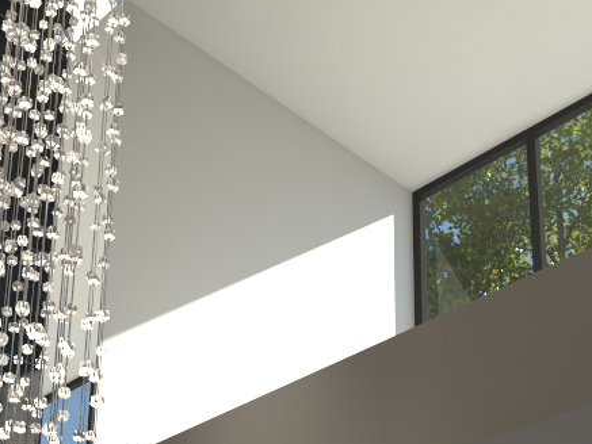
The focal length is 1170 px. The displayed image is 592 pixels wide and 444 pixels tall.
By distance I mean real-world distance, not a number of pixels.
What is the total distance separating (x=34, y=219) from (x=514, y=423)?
62.4 inches

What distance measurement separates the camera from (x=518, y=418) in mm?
3518

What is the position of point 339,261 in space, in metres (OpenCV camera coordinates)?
(0.25, 0.23, 7.07)

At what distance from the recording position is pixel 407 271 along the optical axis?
24.8 ft

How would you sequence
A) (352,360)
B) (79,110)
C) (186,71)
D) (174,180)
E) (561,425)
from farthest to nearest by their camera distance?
(186,71) → (174,180) → (352,360) → (79,110) → (561,425)

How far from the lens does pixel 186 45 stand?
682 cm

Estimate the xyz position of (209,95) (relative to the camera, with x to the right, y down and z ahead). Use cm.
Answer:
(-47, -65, 679)

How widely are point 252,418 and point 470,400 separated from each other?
1053 millimetres

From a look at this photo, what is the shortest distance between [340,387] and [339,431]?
6.6 inches

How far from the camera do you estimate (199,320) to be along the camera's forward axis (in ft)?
19.8

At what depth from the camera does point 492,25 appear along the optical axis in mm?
6734

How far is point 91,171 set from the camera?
5.90m

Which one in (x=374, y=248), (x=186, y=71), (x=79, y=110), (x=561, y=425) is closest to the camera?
(x=561, y=425)

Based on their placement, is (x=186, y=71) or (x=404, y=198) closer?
(x=186, y=71)

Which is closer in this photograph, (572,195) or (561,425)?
(561,425)

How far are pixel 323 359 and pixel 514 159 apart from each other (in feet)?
5.84

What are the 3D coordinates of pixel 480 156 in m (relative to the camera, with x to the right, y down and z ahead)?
(1.13, -0.37, 7.60)

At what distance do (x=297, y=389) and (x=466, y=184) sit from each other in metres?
3.55

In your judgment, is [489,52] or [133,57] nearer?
[133,57]

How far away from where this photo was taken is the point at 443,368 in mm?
3831

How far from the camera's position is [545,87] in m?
7.12

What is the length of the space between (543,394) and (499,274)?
363 centimetres

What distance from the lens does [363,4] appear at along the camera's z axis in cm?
662
